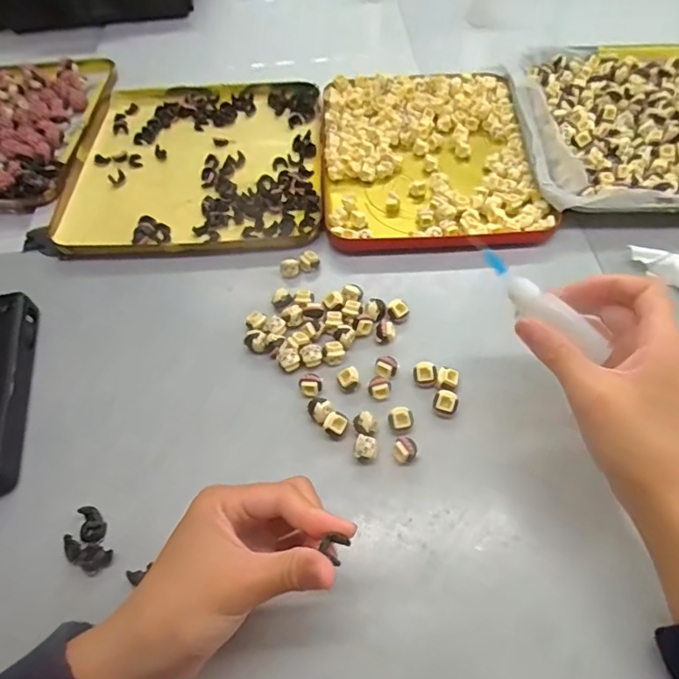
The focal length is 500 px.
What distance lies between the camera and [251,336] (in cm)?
36.9

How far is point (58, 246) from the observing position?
431 millimetres

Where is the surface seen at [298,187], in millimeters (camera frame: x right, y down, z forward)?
(-38, -141, 464)

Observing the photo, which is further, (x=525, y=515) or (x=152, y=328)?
(x=152, y=328)

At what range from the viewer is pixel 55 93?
0.549 metres

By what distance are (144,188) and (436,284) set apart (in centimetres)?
29.4

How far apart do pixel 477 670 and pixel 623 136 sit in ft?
1.497

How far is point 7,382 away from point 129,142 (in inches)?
11.35

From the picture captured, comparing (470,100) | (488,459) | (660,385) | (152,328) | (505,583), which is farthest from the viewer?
(470,100)

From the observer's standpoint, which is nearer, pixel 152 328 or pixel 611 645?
pixel 611 645

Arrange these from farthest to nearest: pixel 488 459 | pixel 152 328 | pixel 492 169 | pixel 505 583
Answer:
pixel 492 169 > pixel 152 328 > pixel 488 459 > pixel 505 583

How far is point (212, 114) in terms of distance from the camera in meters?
0.543

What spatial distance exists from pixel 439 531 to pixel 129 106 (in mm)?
531

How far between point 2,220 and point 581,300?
514mm

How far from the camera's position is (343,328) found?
0.375 meters

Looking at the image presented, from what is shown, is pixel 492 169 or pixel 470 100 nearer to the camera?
pixel 492 169

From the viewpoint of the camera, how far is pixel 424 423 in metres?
0.342

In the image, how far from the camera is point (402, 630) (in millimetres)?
277

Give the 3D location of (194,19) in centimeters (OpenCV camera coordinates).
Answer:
(-21.0, -46.5, 72.5)

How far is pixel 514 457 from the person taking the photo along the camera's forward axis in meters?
0.325

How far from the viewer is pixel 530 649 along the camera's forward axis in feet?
0.882

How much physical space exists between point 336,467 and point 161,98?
0.457 meters

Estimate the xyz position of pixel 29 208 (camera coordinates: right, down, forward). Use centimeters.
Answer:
(-29.3, -12.4, 47.2)
